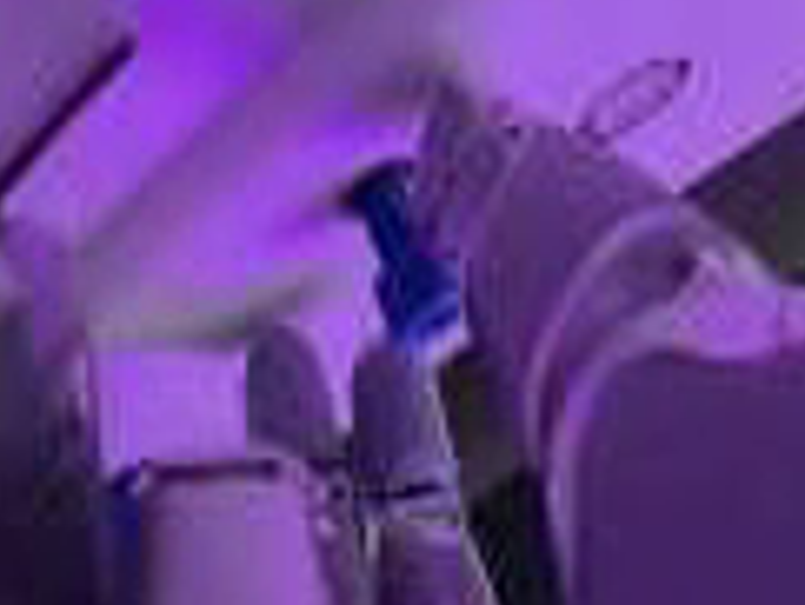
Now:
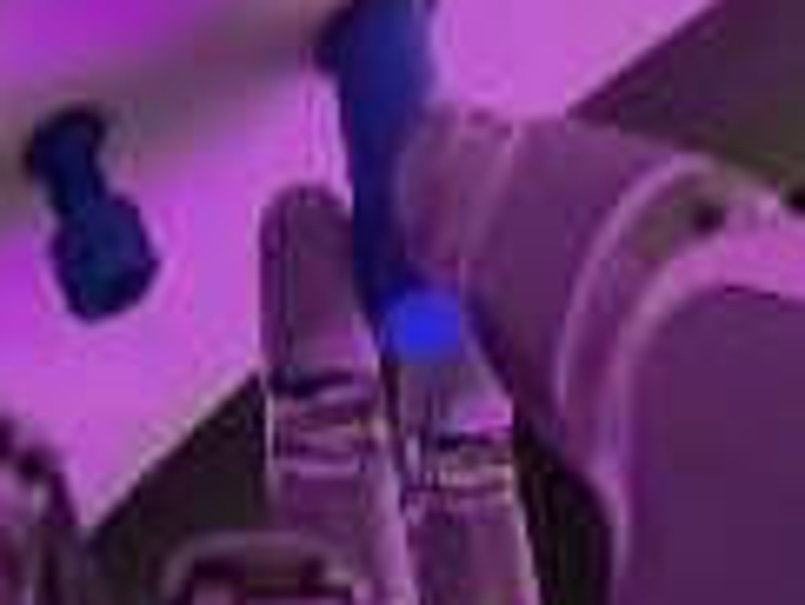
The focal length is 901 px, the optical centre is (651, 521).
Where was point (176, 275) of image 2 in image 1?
hidden
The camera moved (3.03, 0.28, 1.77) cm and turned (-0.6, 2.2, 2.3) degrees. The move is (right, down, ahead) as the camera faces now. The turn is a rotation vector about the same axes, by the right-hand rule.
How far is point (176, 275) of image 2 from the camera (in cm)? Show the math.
Same point in image 1: hidden, so can't triangulate
Depth ≈ 15.9 cm
